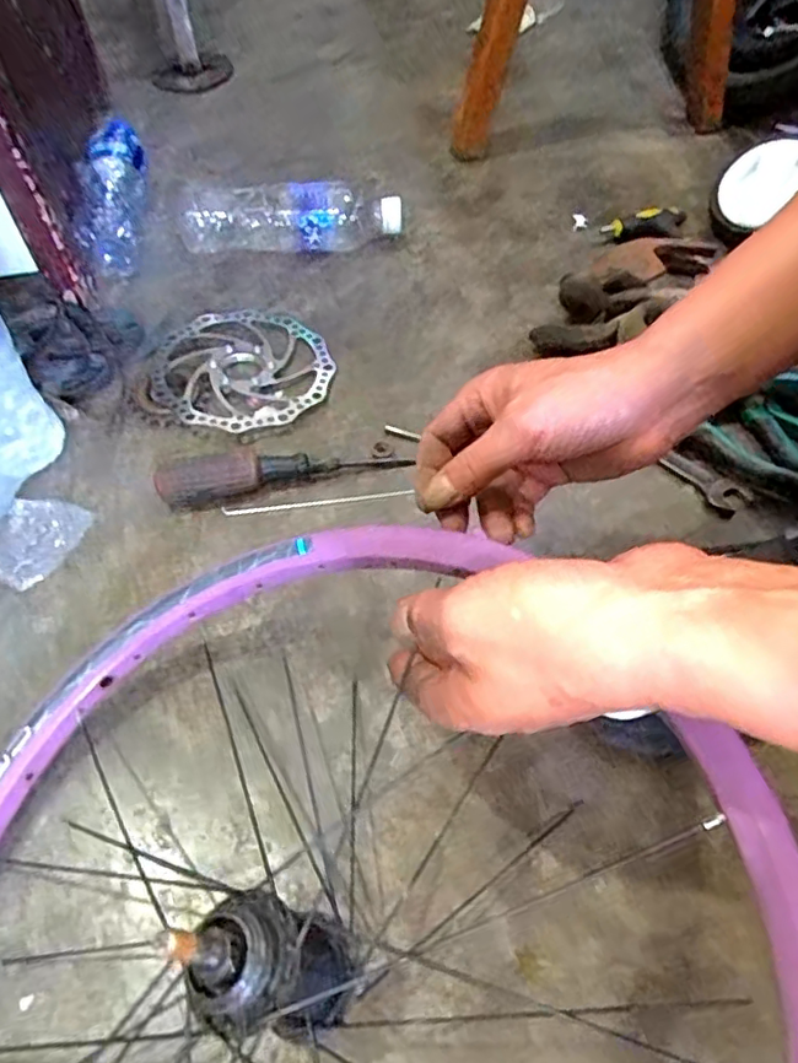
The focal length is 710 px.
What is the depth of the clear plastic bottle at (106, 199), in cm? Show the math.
Edges: (115, 116), (105, 281)
Real size ≈ 16.8 cm
Size in pixels = √((115 − 105)² + (281 − 116)²) = 165 px
Distance = focal length × real size ÷ size in pixels = 710 × 16.8 ÷ 165 = 72.3 cm
